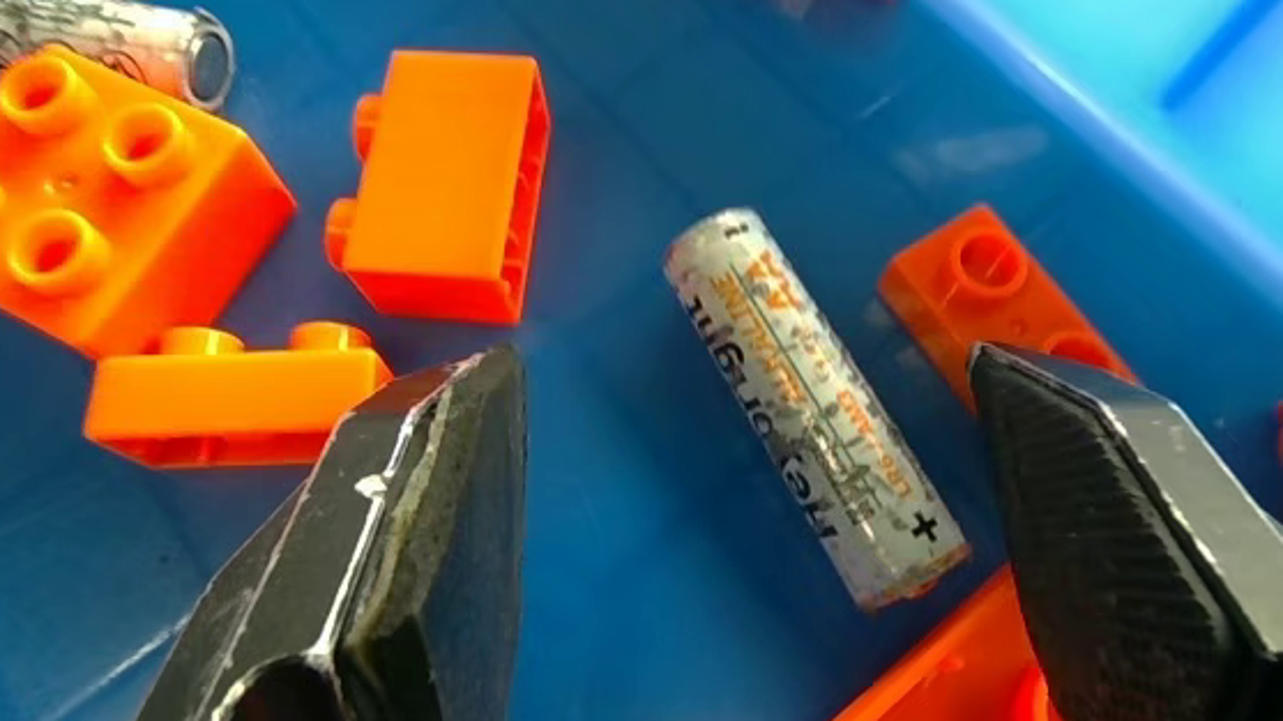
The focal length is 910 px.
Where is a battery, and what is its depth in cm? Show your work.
Pixel: (818, 408)
Endpoints: (706, 220), (922, 590)
Apparent size = sqrt((922 - 706)^2 + (590 - 220)^2) = 428 px
Real size: about 5.0 cm
Distance = focal length * real size / apparent size = 910 * 5.0 / 428 = 10.6 cm
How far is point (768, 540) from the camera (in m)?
0.115
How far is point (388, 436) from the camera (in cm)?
7.6
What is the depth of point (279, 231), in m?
0.129
